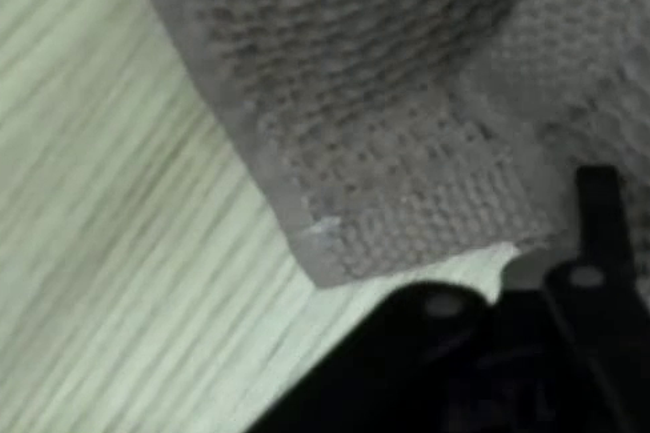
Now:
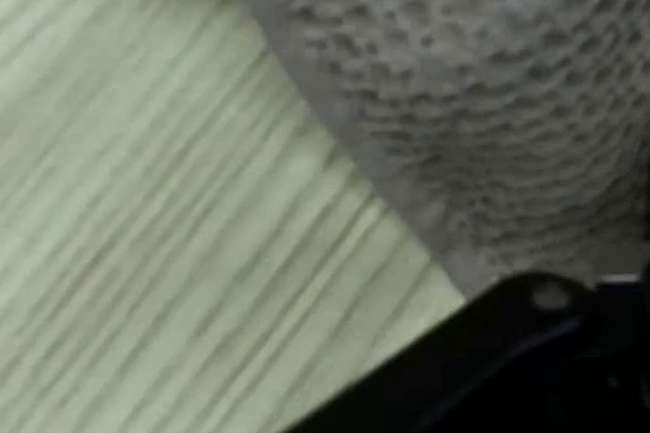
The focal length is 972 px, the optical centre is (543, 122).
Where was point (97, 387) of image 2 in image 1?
[183, 257]
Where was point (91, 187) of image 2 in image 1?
[165, 94]
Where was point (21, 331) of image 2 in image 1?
[118, 214]
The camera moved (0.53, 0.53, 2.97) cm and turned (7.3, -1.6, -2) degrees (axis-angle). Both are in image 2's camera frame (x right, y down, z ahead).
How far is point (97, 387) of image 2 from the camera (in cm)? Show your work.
Same point in image 1: (183, 257)
Lens distortion: small
Without the rotation = (183, 257) rotated by (-7.3, 1.6, 2) degrees = (198, 372)
Shift in x = 198 - 97 = 101 px
Pixels from centre = 198 - 543 = -345 px
Depth = (focal length * move right - pixels from centre * move ahead) / shift = (972 * 0.53 - (-345) * 2.97) / 101 = (515.16 - (-1024.65)) / 101 = 1539.81 / 101 = 15.2 cm
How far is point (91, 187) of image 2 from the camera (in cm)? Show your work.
Same point in image 1: (165, 94)
Lens distortion: small
Without the rotation = (165, 94) rotated by (-7.3, 1.6, 2) degrees = (194, 205)
Shift in x = 194 - 91 = 103 px
Pixels from centre = 194 - 543 = -349 px
Depth = (focal length * move right - pixels from centre * move ahead) / shift = (972 * 0.53 - (-349) * 2.97) / 103 = (515.16 - (-1036.53)) / 103 = 1551.69 / 103 = 15.1 cm
